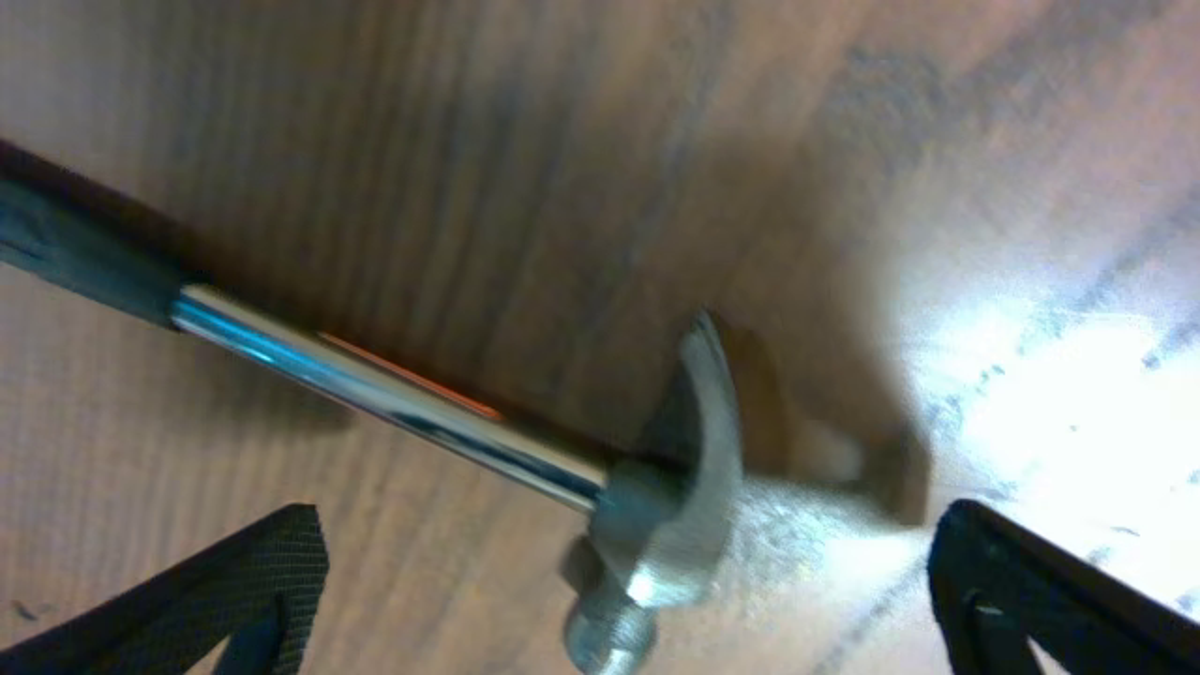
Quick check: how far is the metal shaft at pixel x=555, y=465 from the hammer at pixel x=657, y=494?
Straight line: 0.018 metres.
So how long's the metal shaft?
I'd put the metal shaft at 0.080 metres.
